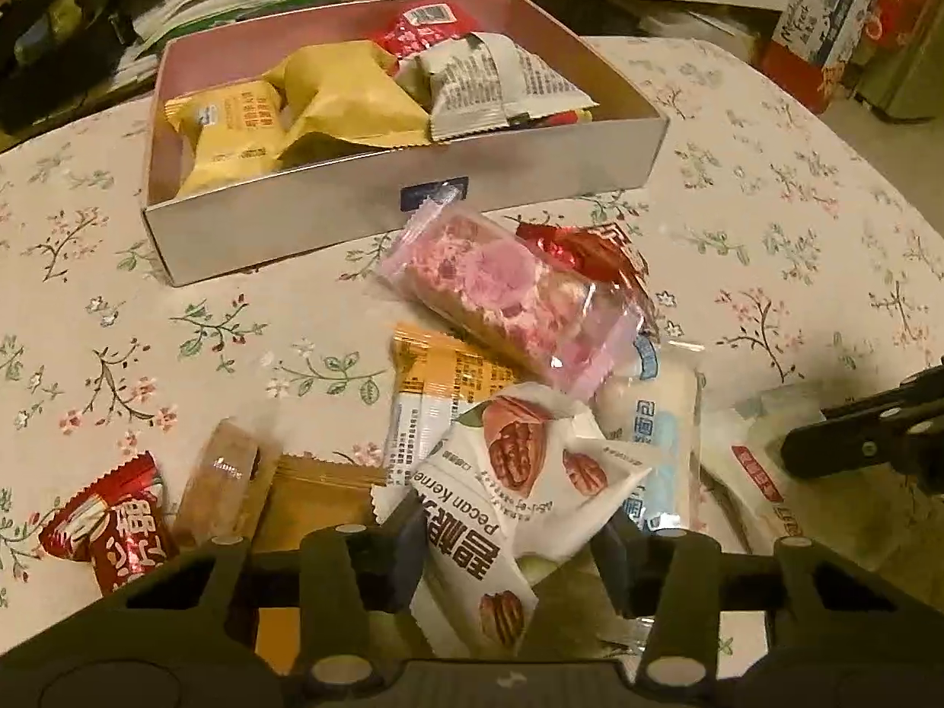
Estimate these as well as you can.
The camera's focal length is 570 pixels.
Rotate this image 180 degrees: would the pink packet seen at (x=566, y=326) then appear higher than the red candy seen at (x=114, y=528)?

No.

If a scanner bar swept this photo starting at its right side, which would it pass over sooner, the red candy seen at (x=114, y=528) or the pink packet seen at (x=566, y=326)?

The pink packet.

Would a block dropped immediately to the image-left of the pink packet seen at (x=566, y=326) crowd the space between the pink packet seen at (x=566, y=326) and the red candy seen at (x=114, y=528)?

Yes.

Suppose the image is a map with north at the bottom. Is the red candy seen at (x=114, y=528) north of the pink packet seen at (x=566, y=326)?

Yes.

